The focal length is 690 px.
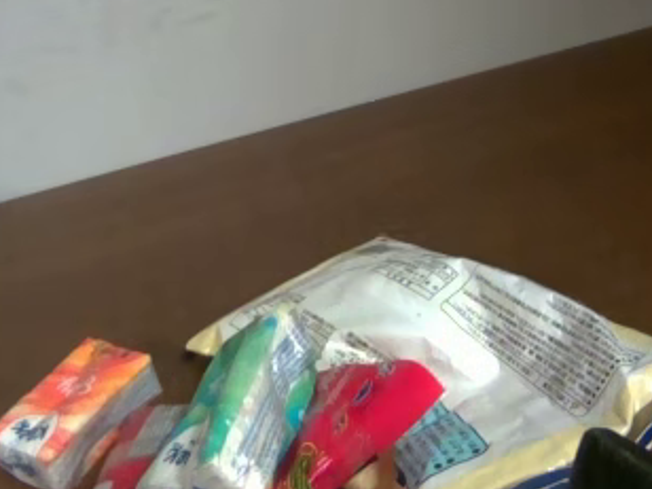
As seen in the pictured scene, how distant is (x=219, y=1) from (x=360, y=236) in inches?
9.75

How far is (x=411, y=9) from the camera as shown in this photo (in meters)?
0.61

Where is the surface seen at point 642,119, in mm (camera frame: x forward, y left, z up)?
(538, -231, 93)

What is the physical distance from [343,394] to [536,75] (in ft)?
1.52

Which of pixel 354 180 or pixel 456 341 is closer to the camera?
pixel 456 341

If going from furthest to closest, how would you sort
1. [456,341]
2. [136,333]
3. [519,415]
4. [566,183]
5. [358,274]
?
[566,183], [136,333], [358,274], [456,341], [519,415]

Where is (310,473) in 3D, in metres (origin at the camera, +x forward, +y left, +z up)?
(0.230, 0.006, -0.075)

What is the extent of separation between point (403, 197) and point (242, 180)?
13.8 centimetres

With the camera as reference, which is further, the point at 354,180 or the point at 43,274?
the point at 354,180

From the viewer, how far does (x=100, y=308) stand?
43.3 cm

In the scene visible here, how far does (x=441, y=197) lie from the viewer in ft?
1.60

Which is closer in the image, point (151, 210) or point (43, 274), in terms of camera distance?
point (43, 274)

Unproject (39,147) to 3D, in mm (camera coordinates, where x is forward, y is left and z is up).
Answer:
(580, 255, 86)

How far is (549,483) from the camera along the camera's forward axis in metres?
0.23

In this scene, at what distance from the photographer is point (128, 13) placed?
0.54m

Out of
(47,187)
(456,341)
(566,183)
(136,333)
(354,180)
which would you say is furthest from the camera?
(47,187)

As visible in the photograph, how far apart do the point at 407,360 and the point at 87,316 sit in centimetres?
23.4

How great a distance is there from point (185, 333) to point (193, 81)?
27.5 centimetres

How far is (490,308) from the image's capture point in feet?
0.97

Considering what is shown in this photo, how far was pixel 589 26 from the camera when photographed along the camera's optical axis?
26.39 inches

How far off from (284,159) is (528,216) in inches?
8.22

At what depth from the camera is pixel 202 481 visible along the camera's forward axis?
0.708ft

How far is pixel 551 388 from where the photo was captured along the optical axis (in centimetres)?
26.1
